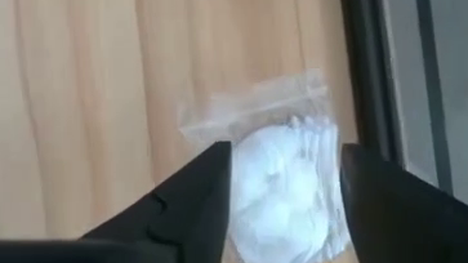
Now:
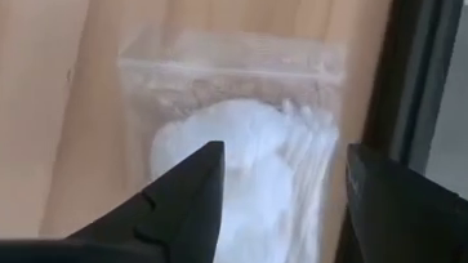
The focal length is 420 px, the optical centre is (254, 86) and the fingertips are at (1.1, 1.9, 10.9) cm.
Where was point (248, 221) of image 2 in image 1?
[294, 206]
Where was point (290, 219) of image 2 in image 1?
[323, 197]
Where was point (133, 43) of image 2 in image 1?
[184, 116]
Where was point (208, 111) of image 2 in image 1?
[245, 143]
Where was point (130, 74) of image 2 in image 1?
[190, 136]
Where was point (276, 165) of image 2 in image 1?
[300, 163]
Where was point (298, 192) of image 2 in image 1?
[322, 177]
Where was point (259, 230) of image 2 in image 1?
[304, 209]
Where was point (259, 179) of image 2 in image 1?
[292, 175]
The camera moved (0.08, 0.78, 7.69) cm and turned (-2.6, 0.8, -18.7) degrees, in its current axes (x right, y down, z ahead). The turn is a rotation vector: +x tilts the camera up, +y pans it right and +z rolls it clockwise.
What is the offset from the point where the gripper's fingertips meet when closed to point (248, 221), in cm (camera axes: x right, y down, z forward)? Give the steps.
Match in image 1: (294, 206)
Lens distortion: small
Corrected for the turn = (294, 206) rotated by (2.6, -0.8, 18.7) degrees = (251, 191)
Parallax in y = 191 - 221 = -30 px
Pixels from centre = 191 - 86 = 105 px
Depth = (focal length × move down - pixels from centre × move ahead) / parallax = (420 × 0.78 - 105 × 7.69) / (-30) = (327.6 - 807.45) / (-30) = -479.85 / (-30) = 16.0 cm
Right of the camera = (x - centre x) × depth / focal length = (248 - 254) × 16.0 / 420 = -0.2 cm
Down from the camera = (y - centre y) × depth / focal length = (221 - 86) × 16.0 / 420 = 5.1 cm
Offset = (right, down, depth) - fingertips = (-0.2, 5.1, 16.0) - (1.1, 1.9, 10.9) = (-1.3, 3.2, 5.1) cm
Between the fingers? no
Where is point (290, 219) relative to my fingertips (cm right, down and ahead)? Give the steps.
Match in image 1: (323, 197)
Lens distortion: small
Corrected for the turn = (323, 197) rotated by (2.6, -0.8, 18.7) degrees = (281, 192)
Parallax in y = 192 - 219 = -27 px
Pixels from centre = 192 - 86 = 106 px
Depth = (focal length × move down - pixels from centre × move ahead) / parallax = (420 × 0.78 - 106 × 7.69) / (-27) = (327.6 - 815.14) / (-27) = -487.54 / (-27) = 18.1 cm
Right of the camera = (x - centre x) × depth / focal length = (290 - 254) × 18.1 / 420 = 1.6 cm
Down from the camera = (y - centre y) × depth / focal length = (219 - 86) × 18.1 / 420 = 5.7 cm
Offset = (right, down, depth) - fingertips = (1.6, 5.7, 18.1) - (1.1, 1.9, 10.9) = (0.5, 3.8, 7.2) cm
Between the fingers? no
